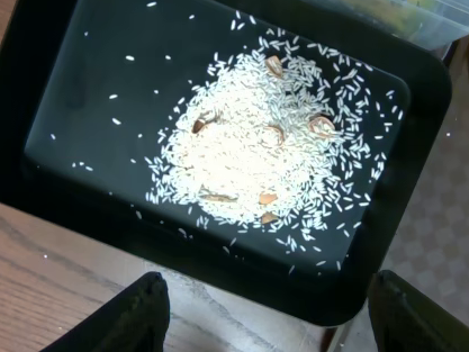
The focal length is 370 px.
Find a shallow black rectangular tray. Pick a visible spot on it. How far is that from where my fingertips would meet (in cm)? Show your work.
Where the fingertips would meet: pixel (262, 290), depth ~ 9.5 cm
Shallow black rectangular tray: pixel (64, 46), depth ~ 25.9 cm
Forward = object depth - fingertip depth = 25.9 - 9.5 = 16.4 cm
Right of the fingertips ~ -14.3 cm
Down from the fingertips ~ -11.6 cm
Total distance = sqrt(forward**2 + right**2 + down**2) = sqrt(16.4**2 + (-14.3)**2 + (-11.6)**2) = 24.7 cm
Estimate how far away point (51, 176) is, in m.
0.265
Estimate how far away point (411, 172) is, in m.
0.245
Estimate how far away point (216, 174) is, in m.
0.263
